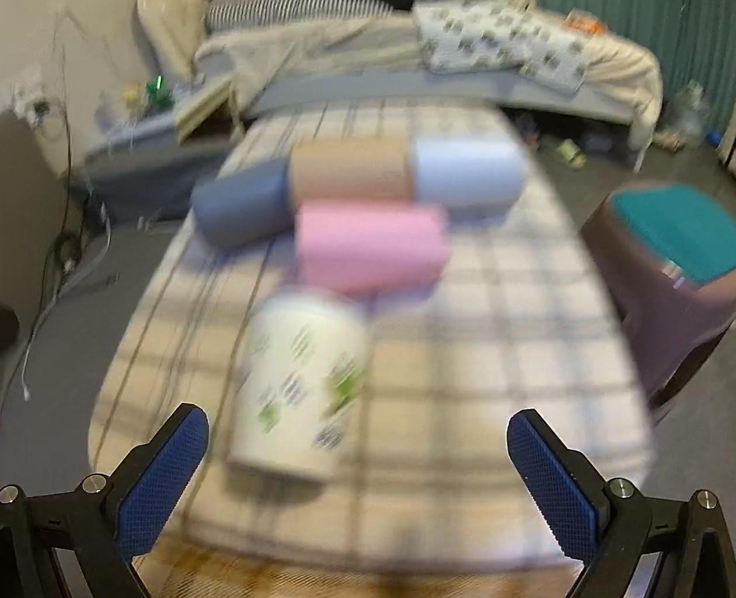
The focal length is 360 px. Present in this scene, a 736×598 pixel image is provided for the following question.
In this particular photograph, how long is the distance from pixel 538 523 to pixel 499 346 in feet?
0.387

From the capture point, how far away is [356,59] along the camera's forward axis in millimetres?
1118

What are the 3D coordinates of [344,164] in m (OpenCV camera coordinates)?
(-0.017, -0.100, 0.253)

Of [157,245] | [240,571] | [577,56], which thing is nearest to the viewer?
[240,571]

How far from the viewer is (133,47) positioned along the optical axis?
90.9cm

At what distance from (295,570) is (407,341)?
159 mm

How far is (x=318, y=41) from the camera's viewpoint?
107.2 centimetres

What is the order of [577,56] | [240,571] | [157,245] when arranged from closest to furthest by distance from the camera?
[240,571], [157,245], [577,56]

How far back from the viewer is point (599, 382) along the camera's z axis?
200mm

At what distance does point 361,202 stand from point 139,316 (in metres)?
0.214

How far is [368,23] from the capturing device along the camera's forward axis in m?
1.041

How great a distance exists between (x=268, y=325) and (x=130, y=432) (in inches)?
5.69

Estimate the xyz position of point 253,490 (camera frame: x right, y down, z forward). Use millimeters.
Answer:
(-64, 109, 176)

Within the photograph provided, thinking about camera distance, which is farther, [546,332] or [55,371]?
[55,371]

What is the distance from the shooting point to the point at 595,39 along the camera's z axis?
951 millimetres

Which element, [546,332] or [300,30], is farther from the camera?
[300,30]

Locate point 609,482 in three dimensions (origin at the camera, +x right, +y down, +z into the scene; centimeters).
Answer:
(5.9, 4.4, 6.4)

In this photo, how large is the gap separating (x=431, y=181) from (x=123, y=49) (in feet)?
4.575

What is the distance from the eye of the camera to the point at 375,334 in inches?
9.58

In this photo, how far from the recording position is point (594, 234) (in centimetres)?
43.6

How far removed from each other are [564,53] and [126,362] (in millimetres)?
1551

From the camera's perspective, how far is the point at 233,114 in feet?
3.879
